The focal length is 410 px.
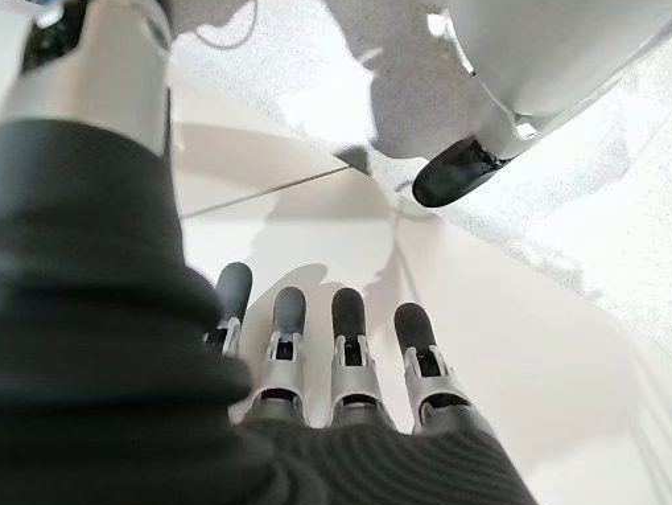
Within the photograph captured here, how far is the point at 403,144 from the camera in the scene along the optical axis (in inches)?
22.49

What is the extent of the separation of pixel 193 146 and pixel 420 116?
37.8 centimetres

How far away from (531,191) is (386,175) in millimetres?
187

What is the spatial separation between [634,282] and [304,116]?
47.9 centimetres

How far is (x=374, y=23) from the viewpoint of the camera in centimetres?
54.6

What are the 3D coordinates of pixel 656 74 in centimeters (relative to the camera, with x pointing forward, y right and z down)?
(51.8, 37.5, -21.2)

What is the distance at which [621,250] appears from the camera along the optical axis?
567 millimetres

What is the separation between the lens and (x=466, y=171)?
0.558 meters

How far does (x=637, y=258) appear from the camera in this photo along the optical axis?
56.6cm

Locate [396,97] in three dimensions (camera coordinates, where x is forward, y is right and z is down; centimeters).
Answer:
(56.2, 8.2, -21.3)

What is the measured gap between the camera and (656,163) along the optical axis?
21.25 inches

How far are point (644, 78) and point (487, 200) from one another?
0.218 metres

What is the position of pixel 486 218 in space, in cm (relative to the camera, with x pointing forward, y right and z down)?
(58.6, 20.4, -4.8)

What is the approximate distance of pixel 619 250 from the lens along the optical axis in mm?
567

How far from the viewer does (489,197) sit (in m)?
0.579

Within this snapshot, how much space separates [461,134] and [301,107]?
222mm

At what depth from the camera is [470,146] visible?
1.812ft

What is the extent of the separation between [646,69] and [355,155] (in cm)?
35.2
